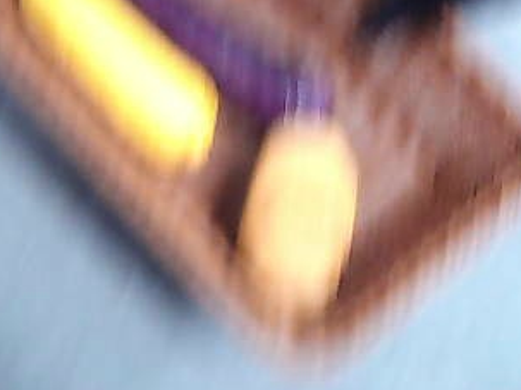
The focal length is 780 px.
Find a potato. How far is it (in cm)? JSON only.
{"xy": [298, 210], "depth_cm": 46.6}
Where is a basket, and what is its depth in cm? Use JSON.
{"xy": [423, 119], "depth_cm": 55.4}
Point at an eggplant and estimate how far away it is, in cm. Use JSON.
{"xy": [217, 48], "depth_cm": 51.6}
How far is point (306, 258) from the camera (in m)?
0.454
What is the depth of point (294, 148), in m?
0.491
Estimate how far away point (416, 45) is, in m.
0.520
